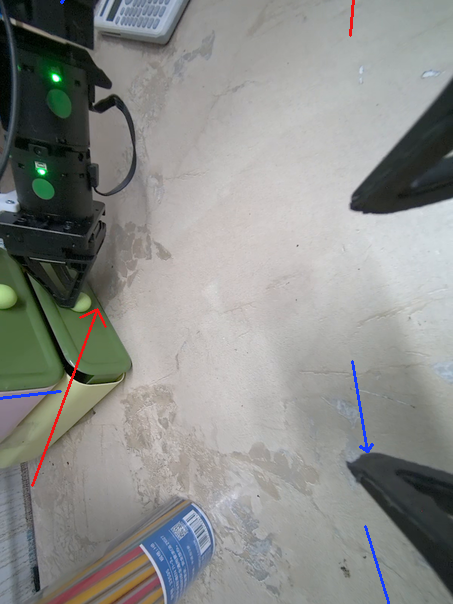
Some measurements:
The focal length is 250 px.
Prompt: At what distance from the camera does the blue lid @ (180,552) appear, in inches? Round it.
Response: Seen from the camera, the blue lid @ (180,552) lies at a depth of 7 inches.

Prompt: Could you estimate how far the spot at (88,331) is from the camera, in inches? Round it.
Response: The spot at (88,331) sits 12 inches from the camera.

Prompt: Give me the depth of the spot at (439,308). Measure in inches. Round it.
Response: The depth of the spot at (439,308) is 7 inches.

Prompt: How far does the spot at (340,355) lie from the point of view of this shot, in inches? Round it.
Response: The depth of the spot at (340,355) is 8 inches.

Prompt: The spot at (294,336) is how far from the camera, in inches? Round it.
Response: The distance from the camera to the spot at (294,336) is 9 inches.

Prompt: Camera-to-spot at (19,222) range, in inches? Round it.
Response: Relative to the camera, the spot at (19,222) sits at a depth of 9 inches.

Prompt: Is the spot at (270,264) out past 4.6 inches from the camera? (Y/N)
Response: Y

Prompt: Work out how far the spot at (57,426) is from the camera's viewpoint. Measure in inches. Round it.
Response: The distance from the camera to the spot at (57,426) is 11 inches.

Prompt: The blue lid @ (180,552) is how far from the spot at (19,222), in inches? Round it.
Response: Measured point to point, the spot at (19,222) and the blue lid @ (180,552) are 12 inches apart.

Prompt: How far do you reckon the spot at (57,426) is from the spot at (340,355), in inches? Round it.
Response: The real-world distance between the spot at (57,426) and the spot at (340,355) is approximately 12 inches.

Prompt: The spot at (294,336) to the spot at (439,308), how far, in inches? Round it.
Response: Measured in 3D, the distance from the spot at (294,336) to the spot at (439,308) is 4 inches.

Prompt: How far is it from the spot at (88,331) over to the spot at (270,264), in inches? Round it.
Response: Measured in 3D, the distance from the spot at (88,331) to the spot at (270,264) is 8 inches.

